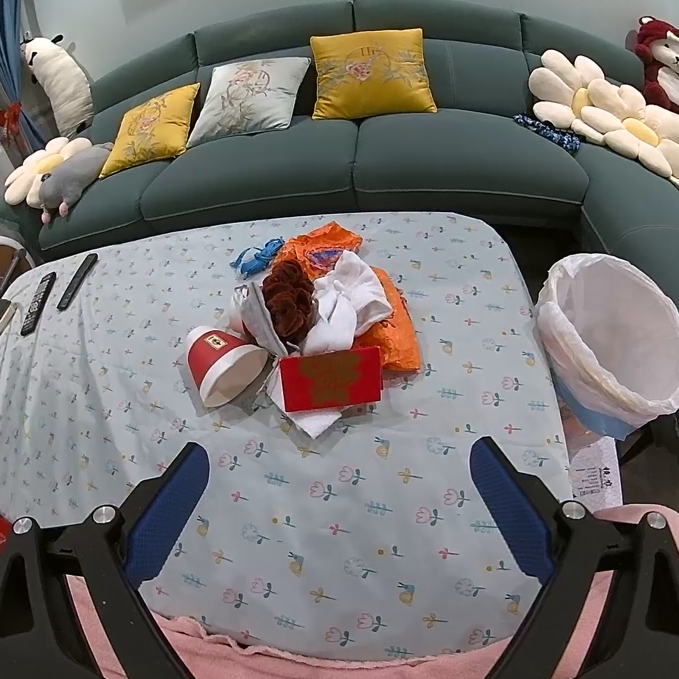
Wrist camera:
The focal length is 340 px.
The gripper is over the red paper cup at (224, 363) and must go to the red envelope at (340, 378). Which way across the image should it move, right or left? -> Right
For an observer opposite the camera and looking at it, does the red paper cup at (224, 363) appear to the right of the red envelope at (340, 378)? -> Yes
